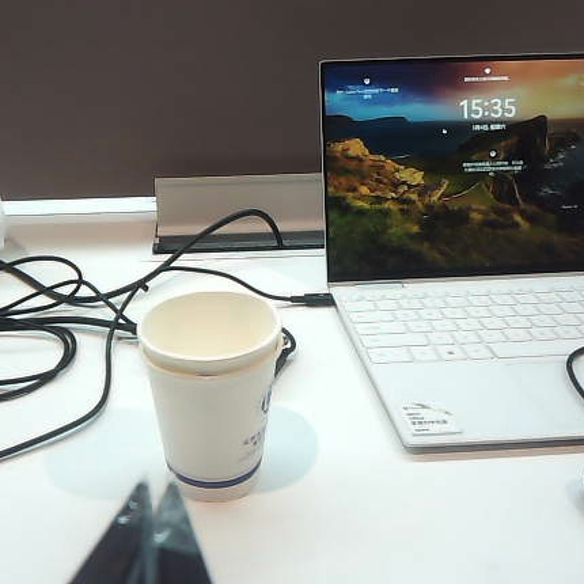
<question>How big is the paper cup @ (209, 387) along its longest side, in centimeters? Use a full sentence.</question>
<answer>The real-world length of the paper cup @ (209, 387) comes to approximately 11.1 centimeters.</answer>
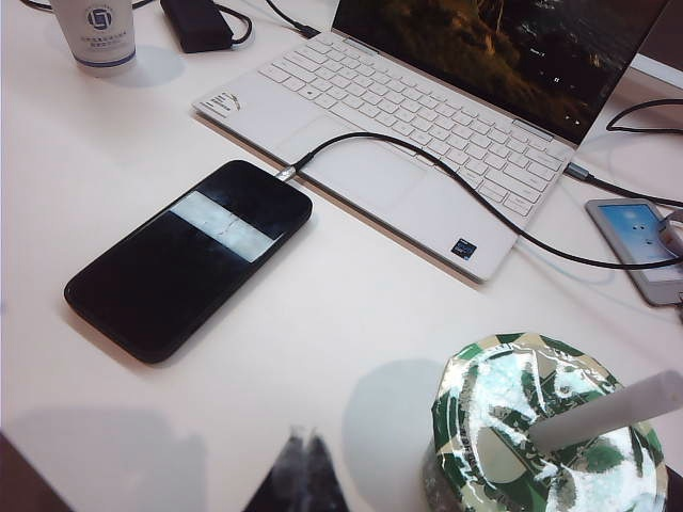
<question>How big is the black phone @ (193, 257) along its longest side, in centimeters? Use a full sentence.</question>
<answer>The real-world length of the black phone @ (193, 257) comes to approximately 16.4 centimeters.</answer>
